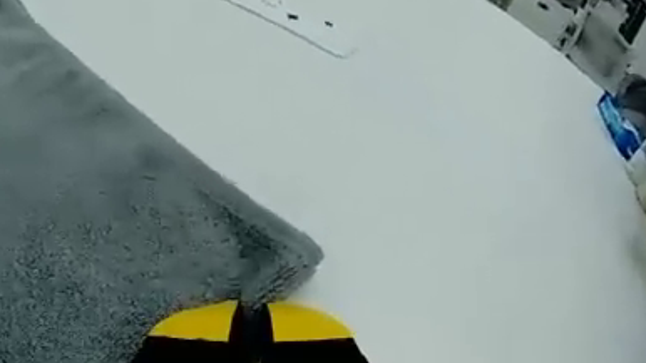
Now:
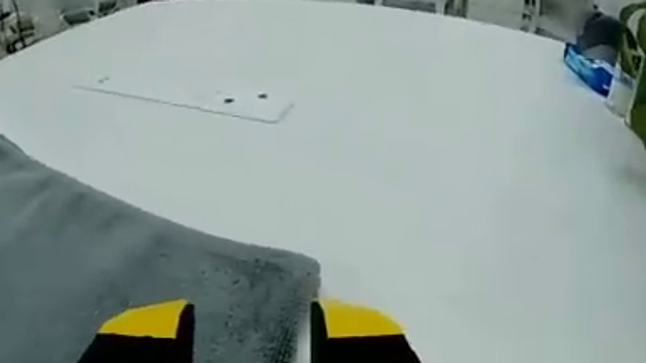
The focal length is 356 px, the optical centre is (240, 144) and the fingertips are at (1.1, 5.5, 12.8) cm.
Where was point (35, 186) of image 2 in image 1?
[25, 51]
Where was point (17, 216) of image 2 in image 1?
out of view
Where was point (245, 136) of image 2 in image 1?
[299, 61]
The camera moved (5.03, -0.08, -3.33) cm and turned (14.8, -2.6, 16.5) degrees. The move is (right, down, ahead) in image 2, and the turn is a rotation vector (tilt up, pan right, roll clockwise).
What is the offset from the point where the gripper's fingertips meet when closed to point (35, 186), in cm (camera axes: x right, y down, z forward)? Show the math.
In image 1: (25, 51)
Lens distortion: too large to triangulate
Depth ≈ 25.3 cm
Right of the camera ≈ -16.7 cm
Down from the camera ≈ 3.4 cm
From the fingertips = (right, down, depth) − fingertips = (-16.7, 3.4, 25.3) − (1.1, 5.5, 12.8) = (-17.8, -2.1, 12.5) cm
Between the fingers? no
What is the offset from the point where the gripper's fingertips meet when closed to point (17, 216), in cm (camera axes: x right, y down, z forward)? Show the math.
In image 1: out of view, so can't triangulate
Depth ≈ 22.2 cm
Right of the camera ≈ -16.6 cm
Down from the camera ≈ 5.3 cm
From the fingertips = (right, down, depth) − fingertips = (-16.6, 5.3, 22.2) − (1.1, 5.5, 12.8) = (-17.7, -0.2, 9.4) cm
Between the fingers? no
